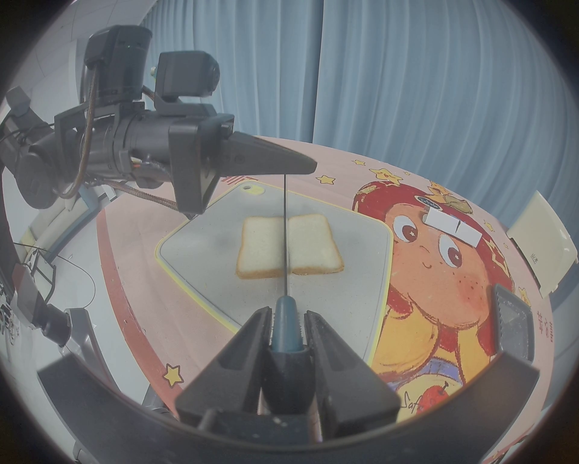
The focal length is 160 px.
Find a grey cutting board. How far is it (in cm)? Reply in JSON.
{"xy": [200, 253], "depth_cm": 16.2}
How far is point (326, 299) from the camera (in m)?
0.130
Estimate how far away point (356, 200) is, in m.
0.243
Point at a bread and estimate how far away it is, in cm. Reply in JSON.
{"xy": [314, 253], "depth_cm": 15.3}
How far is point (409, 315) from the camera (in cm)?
11.5
